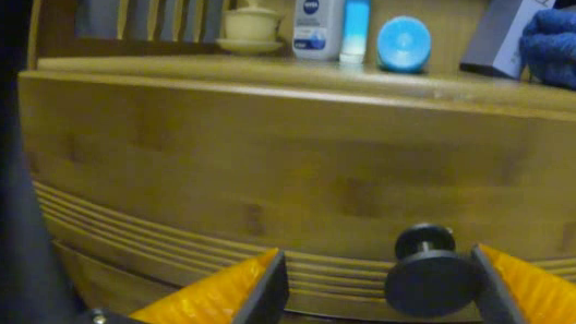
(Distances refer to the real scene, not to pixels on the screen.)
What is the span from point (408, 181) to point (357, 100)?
43 mm

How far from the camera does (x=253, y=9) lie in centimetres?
40.7

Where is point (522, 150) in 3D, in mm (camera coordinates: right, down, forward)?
(94, -4, 123)

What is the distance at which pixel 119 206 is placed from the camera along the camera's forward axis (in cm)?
18.2

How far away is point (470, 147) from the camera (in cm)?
12.9

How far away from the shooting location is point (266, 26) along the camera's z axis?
410 millimetres

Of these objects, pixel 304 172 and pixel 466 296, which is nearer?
pixel 466 296

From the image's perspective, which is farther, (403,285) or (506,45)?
(506,45)

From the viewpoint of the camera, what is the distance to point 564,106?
0.385 feet

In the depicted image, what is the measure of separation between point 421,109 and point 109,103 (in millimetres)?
149

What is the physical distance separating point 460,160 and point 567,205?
6.1 centimetres

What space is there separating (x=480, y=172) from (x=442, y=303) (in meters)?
0.06

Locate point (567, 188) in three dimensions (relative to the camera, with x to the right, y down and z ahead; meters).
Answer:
(0.121, 0.018, 0.122)

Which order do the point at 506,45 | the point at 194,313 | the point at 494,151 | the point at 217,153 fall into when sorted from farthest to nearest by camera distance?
1. the point at 506,45
2. the point at 217,153
3. the point at 494,151
4. the point at 194,313

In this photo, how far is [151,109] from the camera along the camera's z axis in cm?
15.9

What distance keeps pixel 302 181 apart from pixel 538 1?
0.31m

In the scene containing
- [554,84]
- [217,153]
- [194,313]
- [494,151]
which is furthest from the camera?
[554,84]

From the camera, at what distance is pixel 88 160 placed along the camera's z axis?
0.18 metres

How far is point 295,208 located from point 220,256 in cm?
5.2

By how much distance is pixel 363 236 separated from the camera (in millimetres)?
152

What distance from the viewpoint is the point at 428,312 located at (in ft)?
0.40

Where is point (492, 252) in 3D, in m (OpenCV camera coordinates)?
(0.082, 0.046, 0.127)

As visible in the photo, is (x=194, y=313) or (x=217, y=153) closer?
(x=194, y=313)
